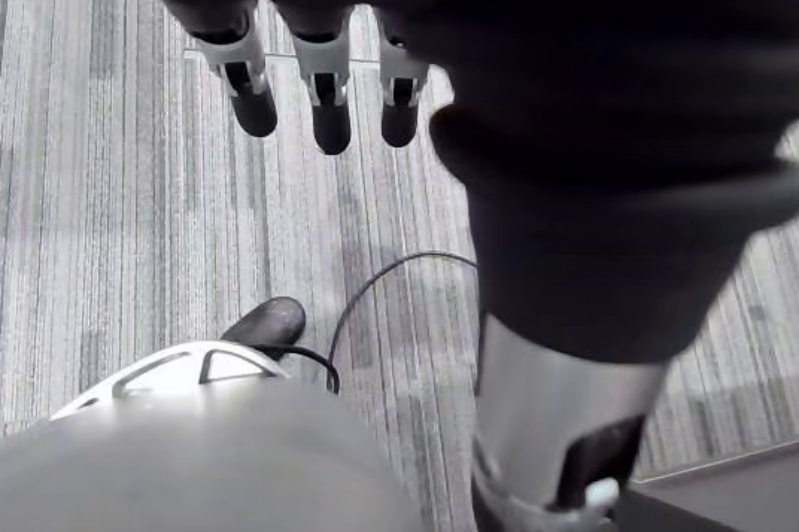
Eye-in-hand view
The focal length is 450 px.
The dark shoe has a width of 2.0 inches.
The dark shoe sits 23.2 inches from the camera.
